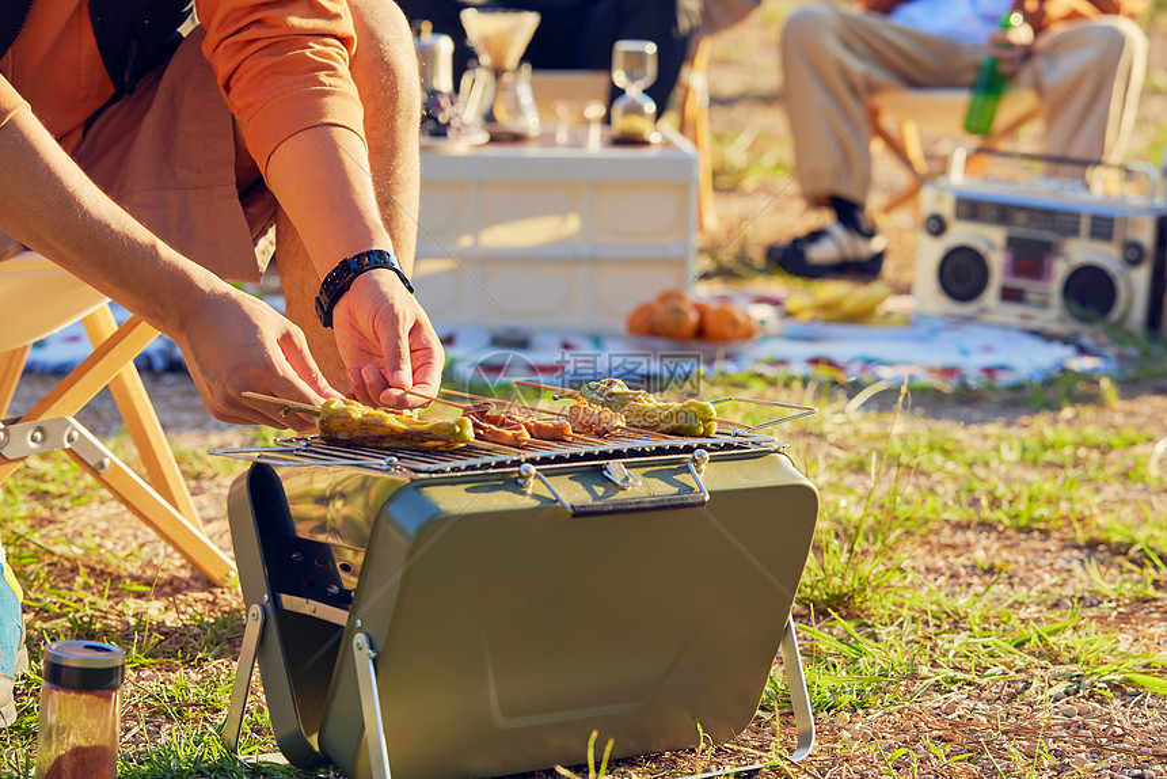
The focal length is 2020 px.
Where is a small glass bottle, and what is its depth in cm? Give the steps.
Pixel: (988, 87)
Edge pixels: (974, 135), (1012, 11)
Span in pixels = sqrt((1012 - 974)**2 + (135 - 11)**2) = 130 px
True span ~ 24.3 cm
Distance = focal length * true span / span in pixels = 2020 * 24.3 / 130 = 377.6 cm
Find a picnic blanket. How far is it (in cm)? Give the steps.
Pixel: (704, 358)
Edge pixels: (29, 358), (1112, 358)
Span in pixels = 1112 - 29 = 1083 px
True span ~ 174.3 cm
Distance = focal length * true span / span in pixels = 2020 * 174.3 / 1083 = 325.1 cm
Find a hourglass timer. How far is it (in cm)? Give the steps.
Pixel: (634, 95)
Edge pixels: (634, 41), (635, 143)
Span in pixels = sqrt((635 - 634)**2 + (143 - 41)**2) = 102 px
True span ~ 17.2 cm
Distance = focal length * true span / span in pixels = 2020 * 17.2 / 102 = 340.6 cm
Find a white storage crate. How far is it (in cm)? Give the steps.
Pixel: (552, 231)
Edge pixels: (417, 250), (694, 212)
Span in pixels = sqrt((694 - 417)**2 + (250 - 212)**2) = 280 px
True span ~ 46.2 cm
Distance = focal length * true span / span in pixels = 2020 * 46.2 / 280 = 333.3 cm
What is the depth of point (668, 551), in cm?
190.9
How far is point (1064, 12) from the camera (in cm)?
381.9
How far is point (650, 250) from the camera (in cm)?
336.0
